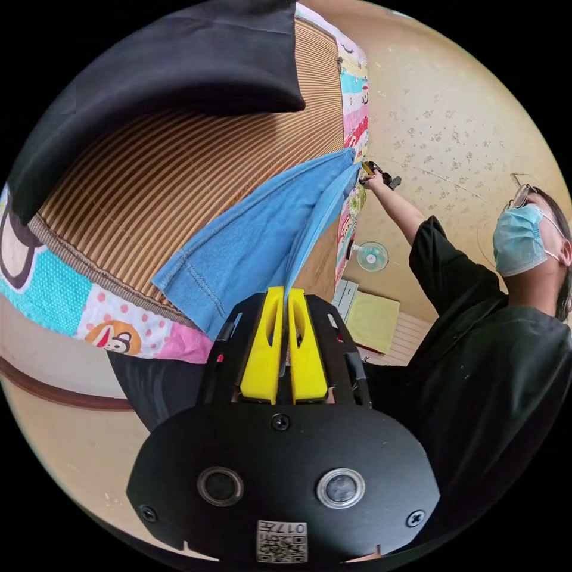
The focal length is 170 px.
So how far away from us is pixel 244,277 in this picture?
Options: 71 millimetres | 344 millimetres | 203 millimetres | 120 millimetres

344 millimetres

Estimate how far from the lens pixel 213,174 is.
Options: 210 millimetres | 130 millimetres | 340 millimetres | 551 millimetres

210 millimetres

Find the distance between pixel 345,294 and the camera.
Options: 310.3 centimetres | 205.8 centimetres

310.3 centimetres

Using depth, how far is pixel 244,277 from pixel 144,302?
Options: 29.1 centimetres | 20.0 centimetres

20.0 centimetres

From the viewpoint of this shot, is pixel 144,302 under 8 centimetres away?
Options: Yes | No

No

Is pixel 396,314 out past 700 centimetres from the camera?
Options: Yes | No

No

